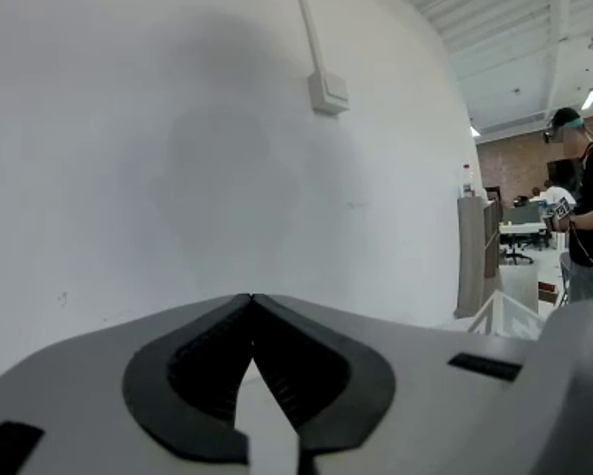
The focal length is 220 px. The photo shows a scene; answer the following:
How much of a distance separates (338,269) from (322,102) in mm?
370

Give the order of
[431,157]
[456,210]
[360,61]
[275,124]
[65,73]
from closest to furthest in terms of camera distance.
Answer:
[65,73] → [275,124] → [360,61] → [431,157] → [456,210]

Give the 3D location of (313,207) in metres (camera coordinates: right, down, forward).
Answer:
(0.036, -0.062, 0.461)

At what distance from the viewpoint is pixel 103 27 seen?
17.1 centimetres

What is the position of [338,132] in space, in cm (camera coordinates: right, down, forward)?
(10.8, -24.9, 49.8)

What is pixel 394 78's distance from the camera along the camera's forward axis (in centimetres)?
69.7

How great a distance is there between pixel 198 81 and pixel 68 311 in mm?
421

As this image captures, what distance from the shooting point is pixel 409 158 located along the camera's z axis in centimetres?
72.9

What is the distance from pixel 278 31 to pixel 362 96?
0.998ft

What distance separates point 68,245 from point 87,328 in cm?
12.6

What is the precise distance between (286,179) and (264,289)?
21.1cm

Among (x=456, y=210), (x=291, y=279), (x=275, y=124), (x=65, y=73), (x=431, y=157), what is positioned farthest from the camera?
(x=456, y=210)

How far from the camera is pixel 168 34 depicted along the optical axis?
0.787 feet

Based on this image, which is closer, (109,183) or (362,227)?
(109,183)

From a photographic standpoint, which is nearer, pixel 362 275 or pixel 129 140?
pixel 129 140

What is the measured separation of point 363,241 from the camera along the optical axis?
0.572 meters

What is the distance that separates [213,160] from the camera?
32.4 cm

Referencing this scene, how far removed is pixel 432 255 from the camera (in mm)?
872

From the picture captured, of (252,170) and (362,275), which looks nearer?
(252,170)

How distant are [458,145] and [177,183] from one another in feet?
5.102

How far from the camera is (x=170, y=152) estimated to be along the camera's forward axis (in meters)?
0.282

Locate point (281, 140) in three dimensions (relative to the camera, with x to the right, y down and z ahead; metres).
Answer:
(-0.026, -0.185, 0.400)

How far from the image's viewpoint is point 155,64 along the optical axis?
24.0 centimetres
